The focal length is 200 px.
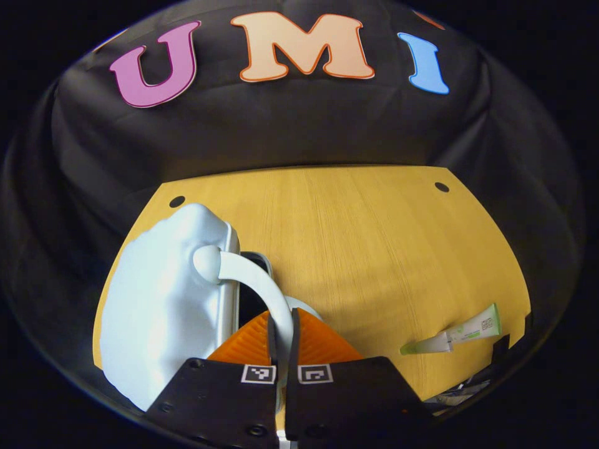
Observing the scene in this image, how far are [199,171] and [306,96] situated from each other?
0.43 m

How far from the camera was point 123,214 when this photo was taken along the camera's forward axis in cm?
61.8

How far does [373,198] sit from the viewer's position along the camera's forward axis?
50.7 cm

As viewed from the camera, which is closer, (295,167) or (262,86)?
(262,86)

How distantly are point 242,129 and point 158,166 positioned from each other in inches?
13.44

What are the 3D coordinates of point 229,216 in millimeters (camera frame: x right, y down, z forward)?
(-176, -25, 478)

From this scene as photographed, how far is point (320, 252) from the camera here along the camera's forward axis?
0.40 meters

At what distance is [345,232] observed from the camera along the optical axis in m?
0.43

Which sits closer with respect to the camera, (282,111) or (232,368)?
(232,368)

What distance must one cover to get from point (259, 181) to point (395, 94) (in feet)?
1.68

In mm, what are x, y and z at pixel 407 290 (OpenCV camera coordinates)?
(208, 142, 323)

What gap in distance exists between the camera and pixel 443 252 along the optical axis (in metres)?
0.37

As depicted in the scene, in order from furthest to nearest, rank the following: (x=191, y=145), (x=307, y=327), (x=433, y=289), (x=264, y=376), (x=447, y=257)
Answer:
(x=191, y=145), (x=447, y=257), (x=433, y=289), (x=307, y=327), (x=264, y=376)

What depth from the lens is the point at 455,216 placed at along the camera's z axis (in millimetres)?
450

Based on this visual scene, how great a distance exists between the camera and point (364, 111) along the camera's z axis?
0.46 metres

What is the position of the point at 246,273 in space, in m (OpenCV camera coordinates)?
(-0.037, 0.039, 0.134)

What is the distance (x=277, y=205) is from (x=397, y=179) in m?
0.39

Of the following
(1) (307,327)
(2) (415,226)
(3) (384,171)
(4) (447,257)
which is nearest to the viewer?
(1) (307,327)

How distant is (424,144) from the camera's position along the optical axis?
21.35 inches

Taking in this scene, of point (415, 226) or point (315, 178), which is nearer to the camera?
point (415, 226)

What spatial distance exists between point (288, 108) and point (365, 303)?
0.54m

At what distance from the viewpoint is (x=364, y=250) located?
395 mm

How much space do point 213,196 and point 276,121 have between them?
30.1cm
